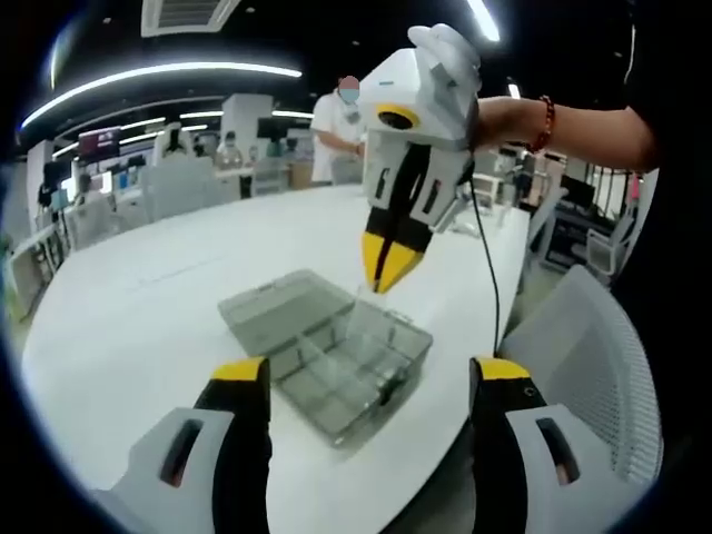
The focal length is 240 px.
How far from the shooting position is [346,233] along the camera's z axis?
2.263ft

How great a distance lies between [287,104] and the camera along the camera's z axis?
12.516ft

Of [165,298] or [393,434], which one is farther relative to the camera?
[165,298]

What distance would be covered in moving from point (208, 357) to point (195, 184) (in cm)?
116.2

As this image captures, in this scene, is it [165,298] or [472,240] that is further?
[472,240]

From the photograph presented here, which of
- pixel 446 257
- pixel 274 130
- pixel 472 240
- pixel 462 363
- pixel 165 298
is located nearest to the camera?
pixel 462 363

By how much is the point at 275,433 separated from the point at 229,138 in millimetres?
4389

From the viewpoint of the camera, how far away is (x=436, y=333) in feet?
1.09

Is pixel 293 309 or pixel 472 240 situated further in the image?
pixel 472 240

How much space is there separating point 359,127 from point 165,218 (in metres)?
1.29

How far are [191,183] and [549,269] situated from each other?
3498 mm

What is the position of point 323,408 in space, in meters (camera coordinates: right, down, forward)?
(-0.045, 0.155, 0.210)

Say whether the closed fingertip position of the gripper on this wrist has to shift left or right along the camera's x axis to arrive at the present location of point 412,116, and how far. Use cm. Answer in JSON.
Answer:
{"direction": "right", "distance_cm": 2.9}

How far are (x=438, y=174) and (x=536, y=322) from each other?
0.25 m

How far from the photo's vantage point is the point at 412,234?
171 mm

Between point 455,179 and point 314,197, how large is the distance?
3.542ft

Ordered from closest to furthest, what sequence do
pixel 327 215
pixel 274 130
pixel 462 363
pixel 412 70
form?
pixel 412 70 → pixel 462 363 → pixel 327 215 → pixel 274 130

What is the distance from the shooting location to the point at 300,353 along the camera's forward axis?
0.25 meters

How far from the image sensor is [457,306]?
0.40 m

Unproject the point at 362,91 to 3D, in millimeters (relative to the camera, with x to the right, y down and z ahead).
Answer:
(-2, -100, 115)

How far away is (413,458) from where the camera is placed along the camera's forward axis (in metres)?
0.16

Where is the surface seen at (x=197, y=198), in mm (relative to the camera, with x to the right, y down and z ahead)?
(-919, -337, 1016)

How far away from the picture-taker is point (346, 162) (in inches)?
59.56

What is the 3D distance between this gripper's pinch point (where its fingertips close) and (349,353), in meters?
0.18

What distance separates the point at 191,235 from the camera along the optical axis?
61.3 centimetres

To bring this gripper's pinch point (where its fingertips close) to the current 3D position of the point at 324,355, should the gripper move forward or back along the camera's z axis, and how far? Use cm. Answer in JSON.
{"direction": "forward", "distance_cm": 9.3}

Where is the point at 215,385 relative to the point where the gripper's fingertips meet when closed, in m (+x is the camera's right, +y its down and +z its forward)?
(-0.058, -0.001, -0.054)
